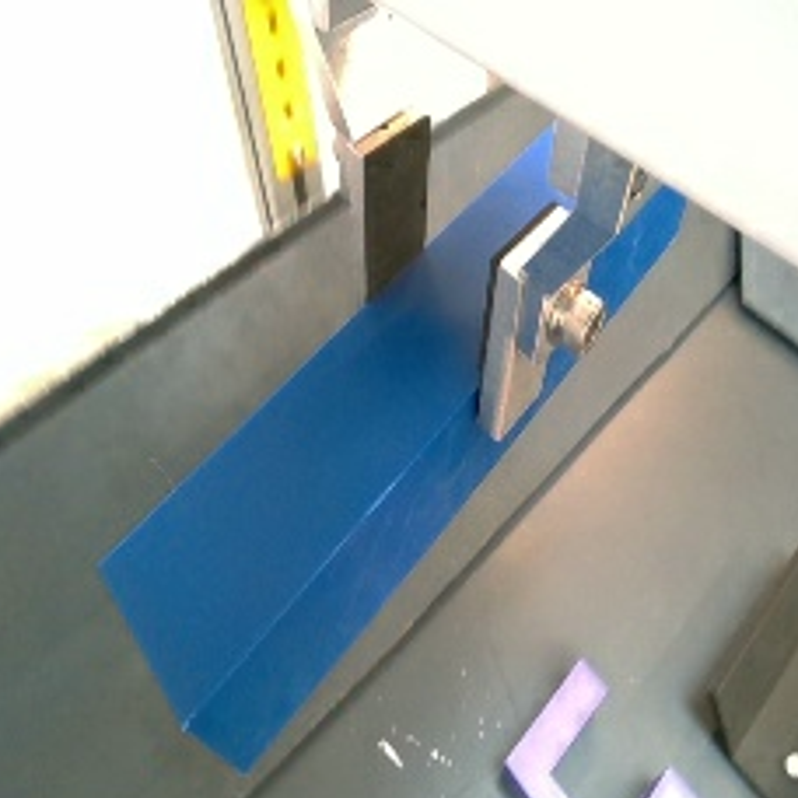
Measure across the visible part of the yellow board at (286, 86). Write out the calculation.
Actual size ≈ 2.9 cm
Opposite edges: (262, 91), (306, 83)
Apparent size = √((306 - 262)² + (91 - 83)²) = 45 px
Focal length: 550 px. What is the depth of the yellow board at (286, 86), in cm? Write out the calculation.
Distance from the camera = focal length × actual size / apparent size = 550 × 2.9 / 45 = 35.4 cm
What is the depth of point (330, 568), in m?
0.133
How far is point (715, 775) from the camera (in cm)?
33.0
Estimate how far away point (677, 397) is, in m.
0.456
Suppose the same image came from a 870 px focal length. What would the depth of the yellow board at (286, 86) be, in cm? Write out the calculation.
Distance from the camera = focal length × actual size / apparent size = 870 × 2.9 / 45 = 56.1 cm
